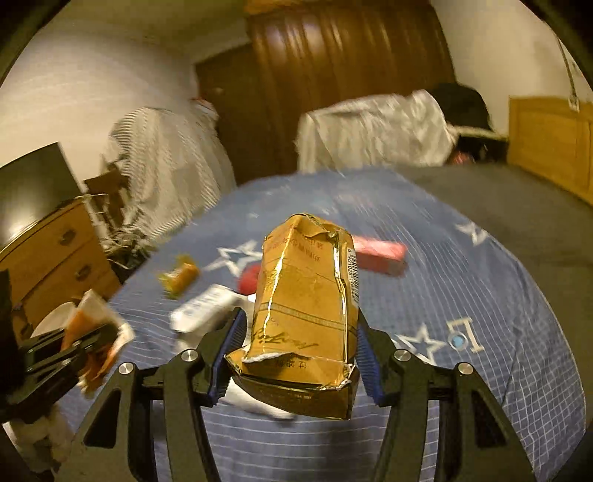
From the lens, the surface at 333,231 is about 13.3 centimetres away.
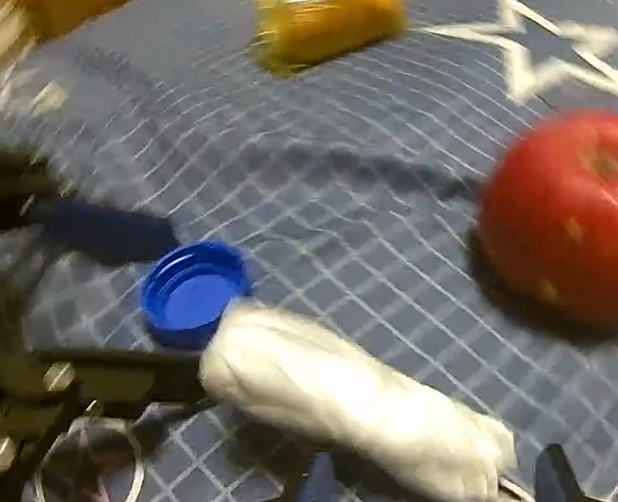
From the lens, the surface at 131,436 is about 16.8 centimetres away.
